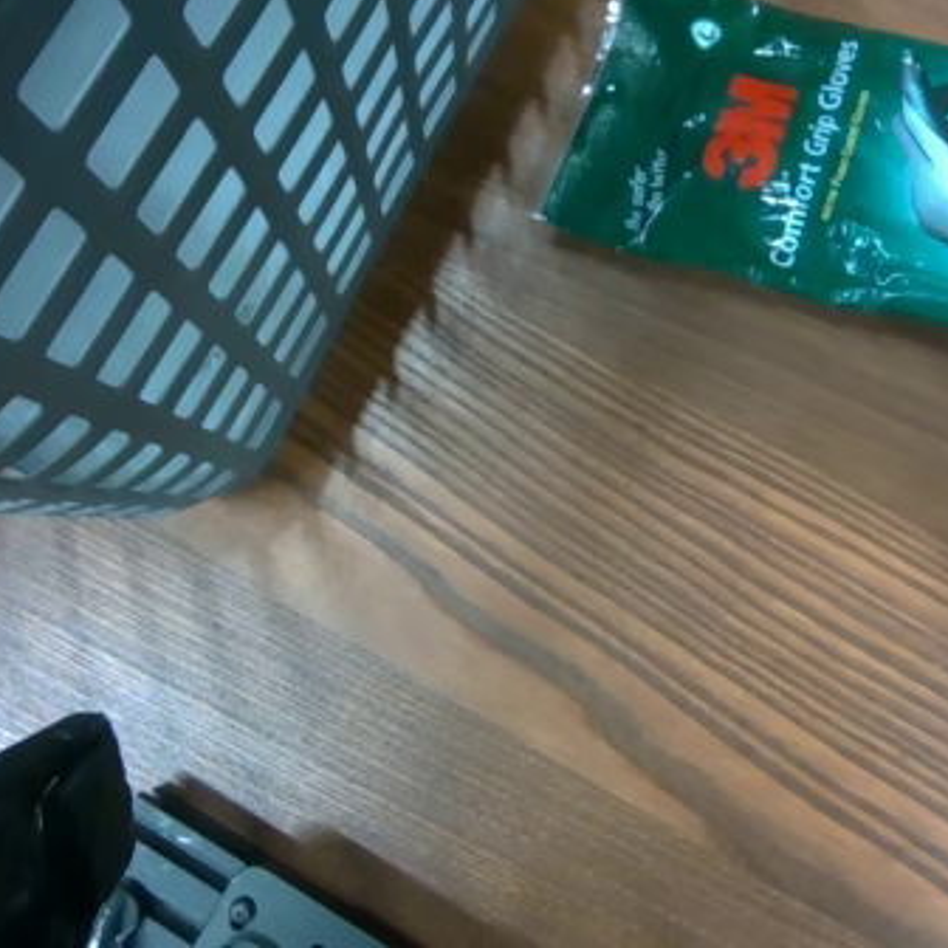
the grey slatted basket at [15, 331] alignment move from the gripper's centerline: left by 109 millimeters and up by 13 millimeters
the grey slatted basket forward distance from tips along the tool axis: 99 millimeters
